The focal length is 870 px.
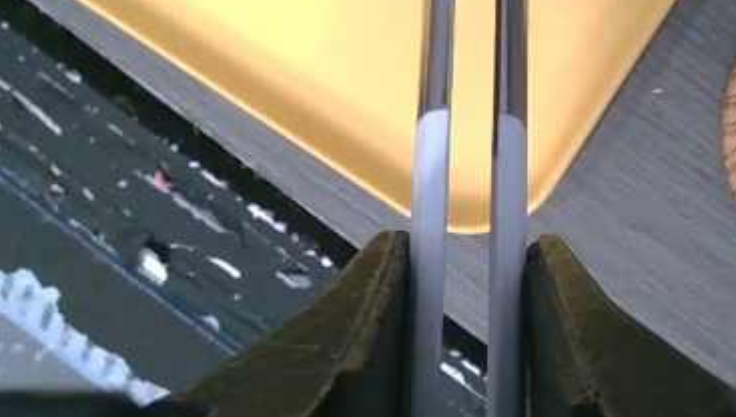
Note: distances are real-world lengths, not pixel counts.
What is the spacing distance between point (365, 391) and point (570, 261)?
0.145 feet

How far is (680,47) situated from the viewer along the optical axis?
223 millimetres

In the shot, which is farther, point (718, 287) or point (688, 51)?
point (718, 287)

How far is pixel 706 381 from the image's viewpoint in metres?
0.08

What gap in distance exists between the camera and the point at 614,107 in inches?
9.41

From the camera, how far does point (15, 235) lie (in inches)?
14.47

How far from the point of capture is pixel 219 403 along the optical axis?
0.08 meters

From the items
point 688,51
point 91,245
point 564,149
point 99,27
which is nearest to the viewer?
point 688,51

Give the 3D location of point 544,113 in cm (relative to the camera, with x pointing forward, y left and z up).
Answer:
(24.7, -5.2, 2.8)

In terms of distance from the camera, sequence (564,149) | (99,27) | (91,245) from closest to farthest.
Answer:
1. (564,149)
2. (99,27)
3. (91,245)

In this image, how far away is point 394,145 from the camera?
0.898 feet

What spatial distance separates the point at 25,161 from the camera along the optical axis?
1.150 feet

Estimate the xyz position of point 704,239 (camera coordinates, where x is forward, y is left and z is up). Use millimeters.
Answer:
(243, -98, -9)

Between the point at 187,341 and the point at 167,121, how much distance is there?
0.292 ft

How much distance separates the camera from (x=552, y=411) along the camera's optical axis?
98 mm

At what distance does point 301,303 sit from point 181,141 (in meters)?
0.07

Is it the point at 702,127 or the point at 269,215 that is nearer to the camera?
the point at 702,127

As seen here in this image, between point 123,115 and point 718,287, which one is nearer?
point 718,287

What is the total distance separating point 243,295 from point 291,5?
0.12 metres

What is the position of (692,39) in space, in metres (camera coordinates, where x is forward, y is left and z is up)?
(0.221, -0.087, 0.045)

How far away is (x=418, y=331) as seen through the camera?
0.400 feet

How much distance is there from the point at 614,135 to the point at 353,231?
98mm

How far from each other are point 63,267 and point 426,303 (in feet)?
0.89
